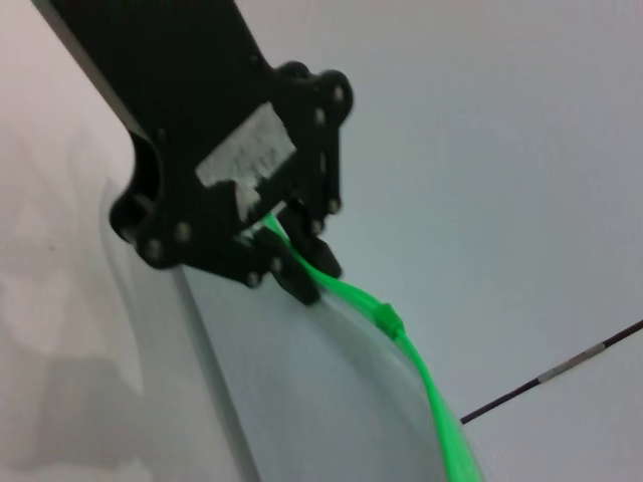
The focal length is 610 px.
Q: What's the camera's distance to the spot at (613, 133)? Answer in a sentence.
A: It's roughly 14.4 inches from the lens.
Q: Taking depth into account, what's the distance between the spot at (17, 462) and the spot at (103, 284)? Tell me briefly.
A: Estimated: 4.2 inches.
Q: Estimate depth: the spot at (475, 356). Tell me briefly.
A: Somewhere near 16.4 inches.
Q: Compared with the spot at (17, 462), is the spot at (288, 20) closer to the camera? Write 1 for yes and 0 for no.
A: 0
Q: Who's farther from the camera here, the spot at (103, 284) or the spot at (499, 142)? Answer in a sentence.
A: My answer is the spot at (499, 142).
